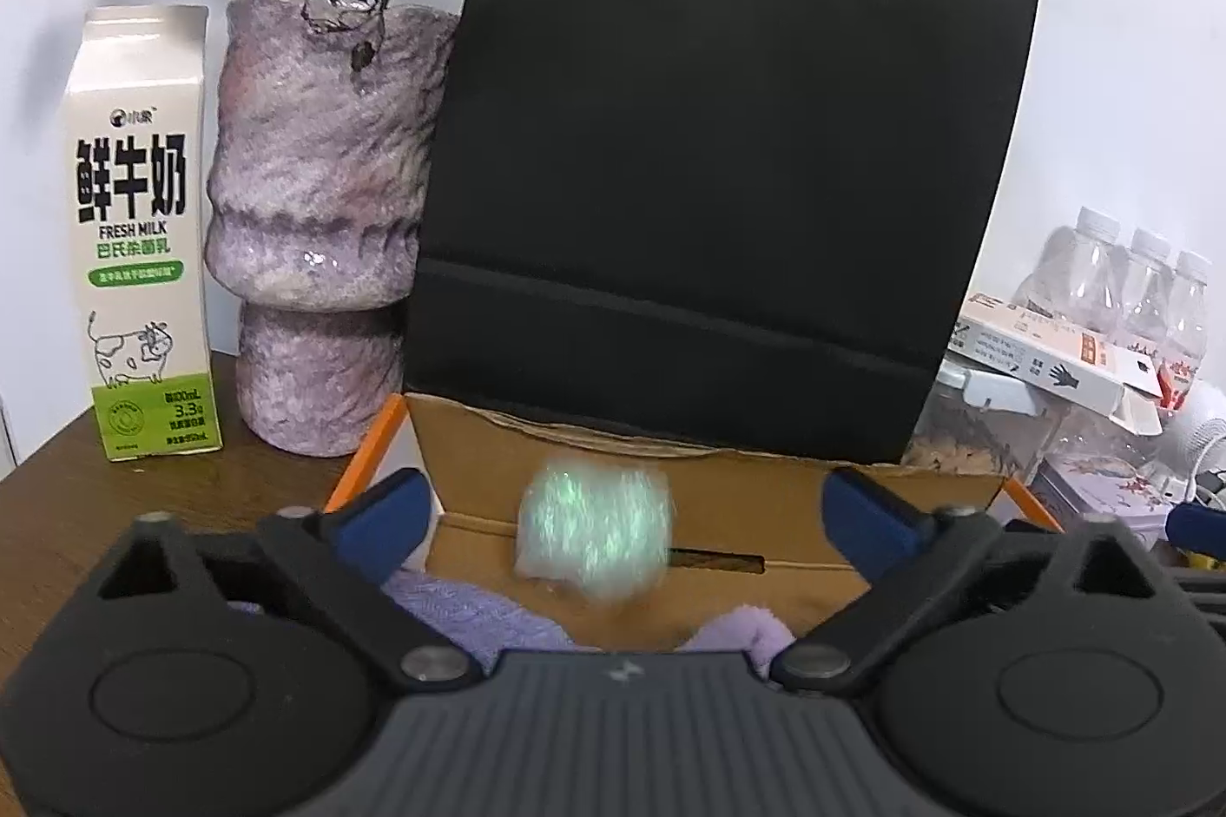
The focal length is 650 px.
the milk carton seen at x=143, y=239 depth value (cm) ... 24.2
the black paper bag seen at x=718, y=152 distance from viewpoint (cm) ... 26.6
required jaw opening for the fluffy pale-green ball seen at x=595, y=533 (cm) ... 7.0
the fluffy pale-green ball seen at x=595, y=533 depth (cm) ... 26.8
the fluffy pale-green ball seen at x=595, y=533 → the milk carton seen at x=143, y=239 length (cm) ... 25.2
